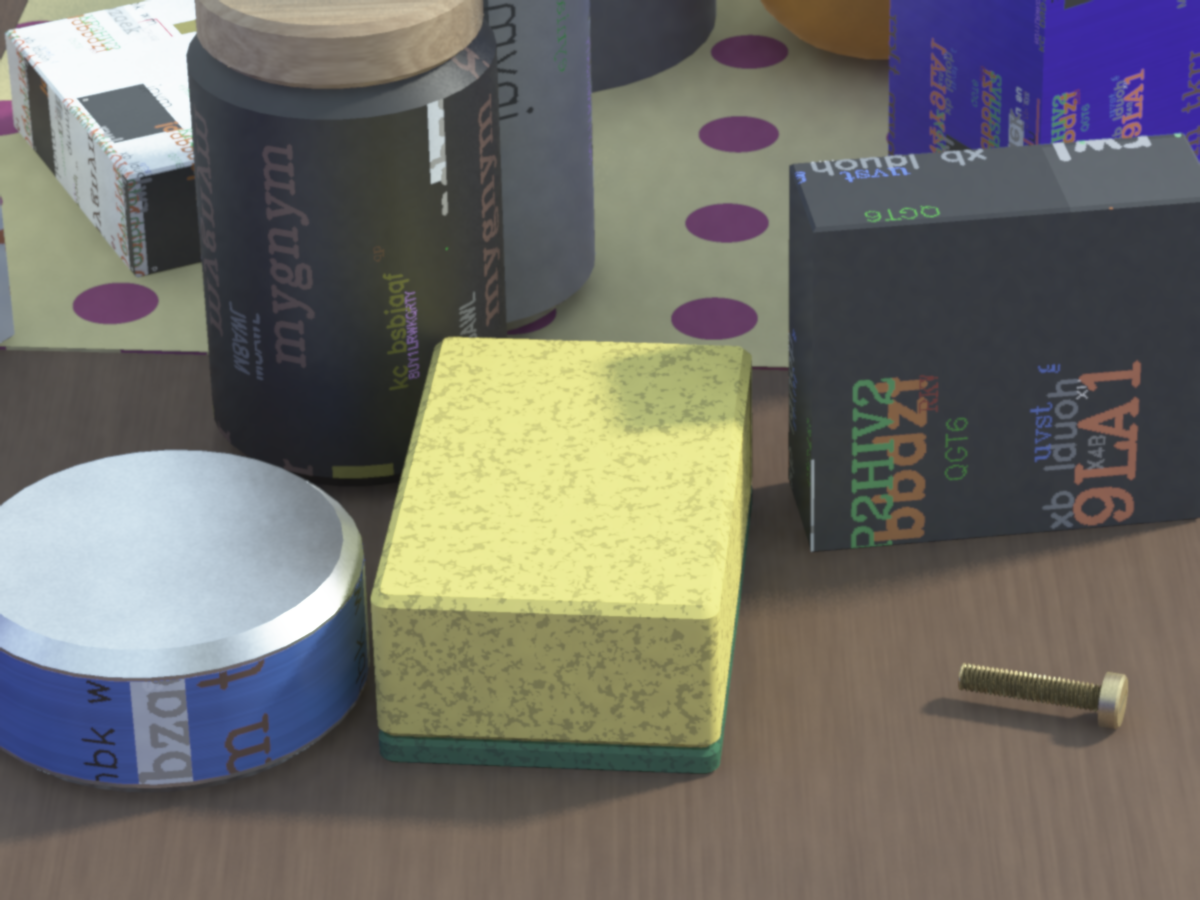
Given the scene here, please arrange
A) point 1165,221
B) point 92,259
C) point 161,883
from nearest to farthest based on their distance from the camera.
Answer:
point 161,883, point 1165,221, point 92,259

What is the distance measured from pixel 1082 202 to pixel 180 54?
0.286 metres

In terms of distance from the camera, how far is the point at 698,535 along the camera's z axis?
895 mm

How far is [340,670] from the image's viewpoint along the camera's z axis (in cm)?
89.9

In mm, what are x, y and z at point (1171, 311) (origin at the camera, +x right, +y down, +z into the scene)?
(123, -30, 943)

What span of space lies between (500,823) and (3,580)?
114 millimetres

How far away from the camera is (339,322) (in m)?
0.961

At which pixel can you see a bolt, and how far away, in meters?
[1052,690], 0.904 meters

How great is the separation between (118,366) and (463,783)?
193mm

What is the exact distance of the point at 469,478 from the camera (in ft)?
3.006

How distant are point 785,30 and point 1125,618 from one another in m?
0.297

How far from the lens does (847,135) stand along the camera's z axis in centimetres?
113.4

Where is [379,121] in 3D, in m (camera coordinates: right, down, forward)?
(-0.047, -0.070, 0.937)

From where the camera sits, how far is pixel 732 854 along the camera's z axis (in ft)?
2.853

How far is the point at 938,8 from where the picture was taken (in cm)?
102.4

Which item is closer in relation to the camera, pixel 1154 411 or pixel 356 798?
pixel 356 798

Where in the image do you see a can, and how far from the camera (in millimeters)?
(176, 620), 882 millimeters

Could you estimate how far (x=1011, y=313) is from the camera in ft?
3.079

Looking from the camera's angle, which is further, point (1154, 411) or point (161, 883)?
point (1154, 411)
